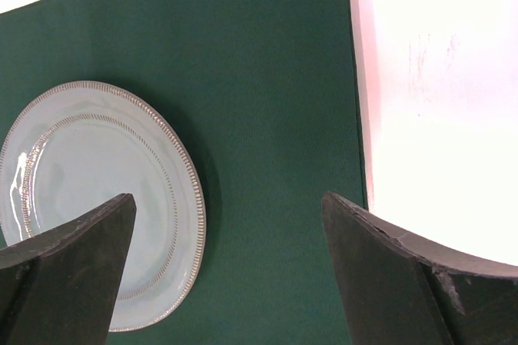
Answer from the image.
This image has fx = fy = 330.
### Within 1 in, is the end effector aimed at the green cloth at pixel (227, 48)?
Yes

### How far must you still advance to be level with the pale plate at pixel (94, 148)? A rough figure will do.
Approx. 4 in

### Along the line the hand is pointing, how far ahead of the fingertips does the green cloth lie? A rough figure will do.
Approx. 6 in

